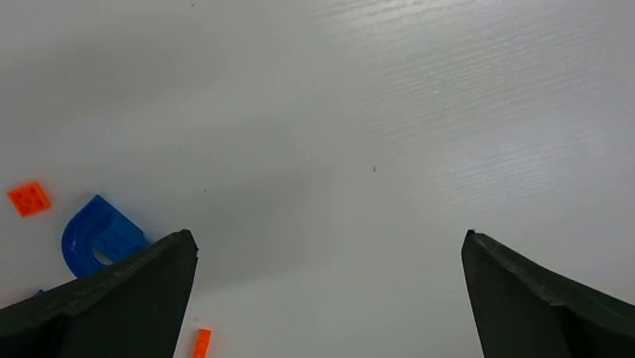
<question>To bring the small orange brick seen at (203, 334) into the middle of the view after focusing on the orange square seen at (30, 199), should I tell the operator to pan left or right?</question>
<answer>right</answer>
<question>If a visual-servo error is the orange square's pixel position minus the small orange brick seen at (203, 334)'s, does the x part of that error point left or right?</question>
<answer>left</answer>
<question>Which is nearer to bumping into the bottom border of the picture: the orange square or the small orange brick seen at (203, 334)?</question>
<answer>the small orange brick</answer>
